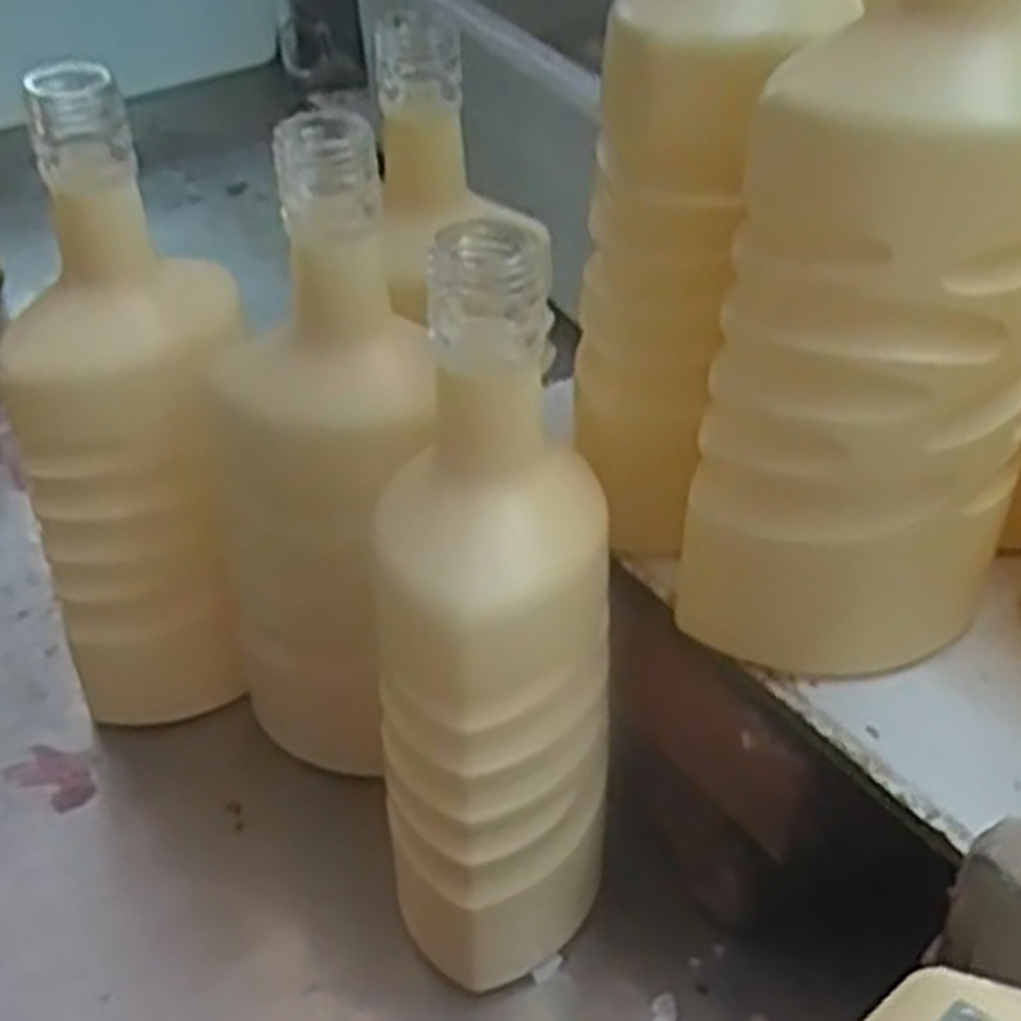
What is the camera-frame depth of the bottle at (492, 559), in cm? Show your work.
Opposite edges: (472, 220), (507, 986)
True span parallel to the image plane ≈ 24.0 cm
Span in the image = sqrt((507 - 472)^2 + (986 - 220)^2) = 767 px
Focal length ≈ 1280 px
Distance from the camera = focal length * true span / span in the image = 1280 * 24.0 / 767 = 40.1 cm
